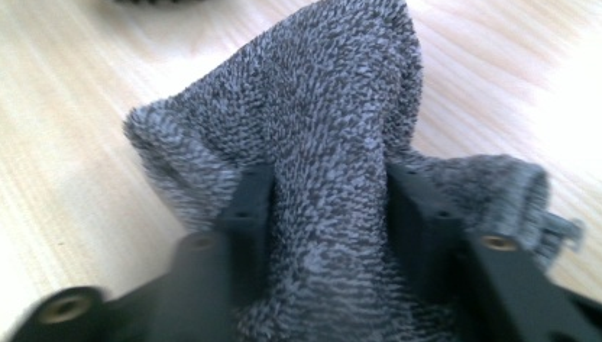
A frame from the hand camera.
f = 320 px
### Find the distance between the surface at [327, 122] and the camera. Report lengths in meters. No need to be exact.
0.08

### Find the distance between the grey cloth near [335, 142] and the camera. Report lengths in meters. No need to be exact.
0.08

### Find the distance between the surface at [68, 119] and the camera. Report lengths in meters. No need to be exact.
0.13

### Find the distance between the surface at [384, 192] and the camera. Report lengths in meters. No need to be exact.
0.08

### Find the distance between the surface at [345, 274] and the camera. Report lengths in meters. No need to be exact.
0.07

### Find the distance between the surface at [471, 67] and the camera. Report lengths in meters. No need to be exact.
0.15

